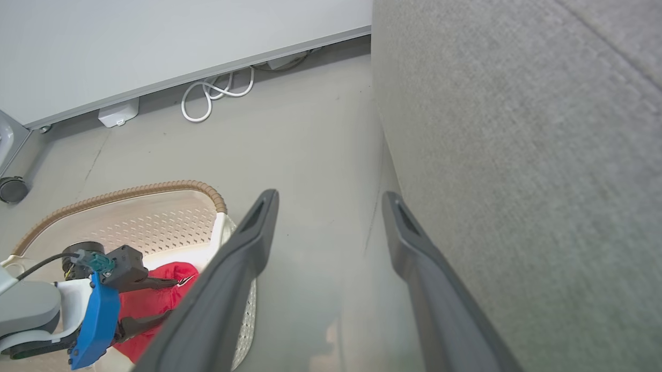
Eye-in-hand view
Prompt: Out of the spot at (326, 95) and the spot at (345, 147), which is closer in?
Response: The spot at (345, 147).

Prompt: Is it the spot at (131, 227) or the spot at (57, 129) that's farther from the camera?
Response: The spot at (57, 129).

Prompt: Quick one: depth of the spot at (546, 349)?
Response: 3.5 inches.

